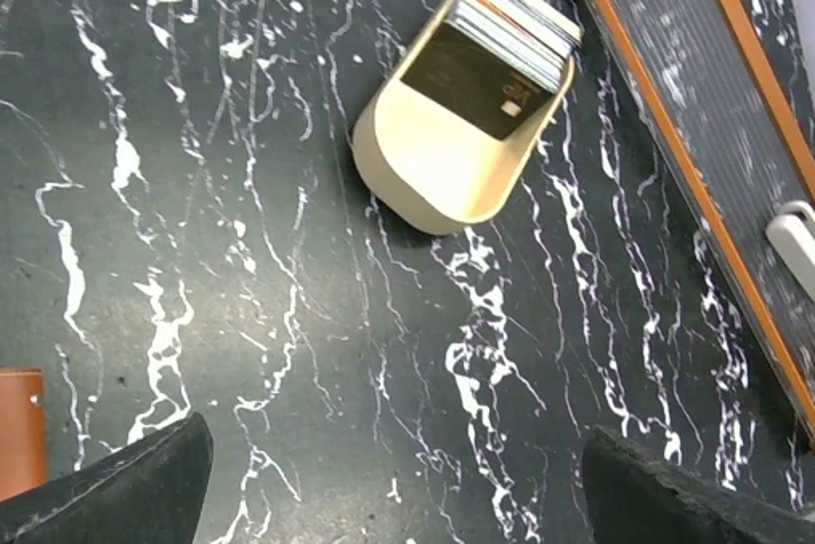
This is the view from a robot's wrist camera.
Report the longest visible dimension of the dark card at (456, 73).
approx. 3.3 in
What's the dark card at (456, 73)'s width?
approx. 1.9 in
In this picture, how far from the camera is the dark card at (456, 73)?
approx. 16.1 in
